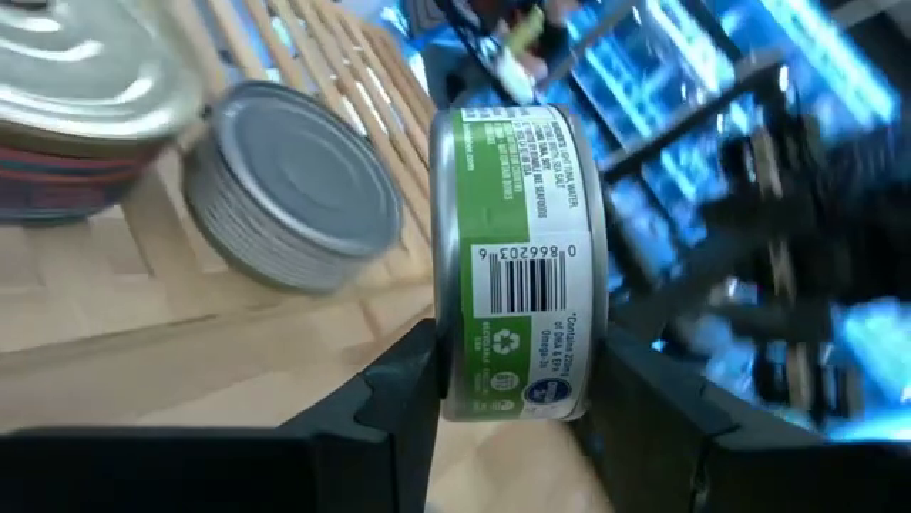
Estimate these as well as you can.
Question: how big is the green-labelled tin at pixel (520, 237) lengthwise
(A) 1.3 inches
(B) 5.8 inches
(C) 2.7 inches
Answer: (C)

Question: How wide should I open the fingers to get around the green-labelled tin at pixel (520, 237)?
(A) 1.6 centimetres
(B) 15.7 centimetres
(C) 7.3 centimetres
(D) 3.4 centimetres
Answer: (D)

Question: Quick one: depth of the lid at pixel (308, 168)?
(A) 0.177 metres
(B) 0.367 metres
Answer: (A)

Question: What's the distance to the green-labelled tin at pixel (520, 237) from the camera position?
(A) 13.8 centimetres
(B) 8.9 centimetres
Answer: (B)

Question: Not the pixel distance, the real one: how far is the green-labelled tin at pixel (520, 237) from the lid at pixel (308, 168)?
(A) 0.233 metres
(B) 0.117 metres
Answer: (B)

